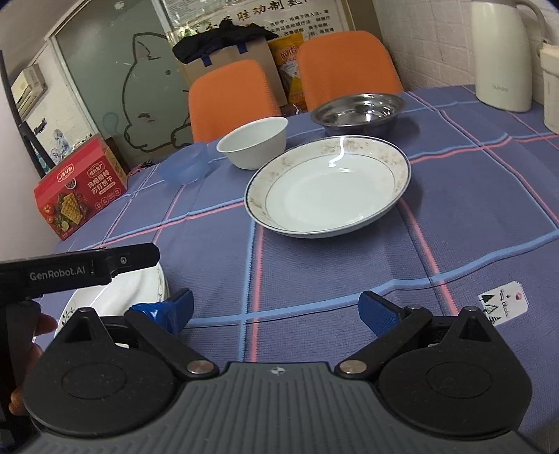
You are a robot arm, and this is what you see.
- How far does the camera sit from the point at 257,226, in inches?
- Approx. 11.0 in.
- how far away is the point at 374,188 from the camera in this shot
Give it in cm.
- Approx. 25.4 cm.
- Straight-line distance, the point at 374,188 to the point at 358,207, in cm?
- Approx. 3.1 cm.
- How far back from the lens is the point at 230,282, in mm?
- Approx. 232 mm.
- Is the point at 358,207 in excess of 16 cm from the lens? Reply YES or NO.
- YES.
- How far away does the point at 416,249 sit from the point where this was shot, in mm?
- Approx. 190 mm.
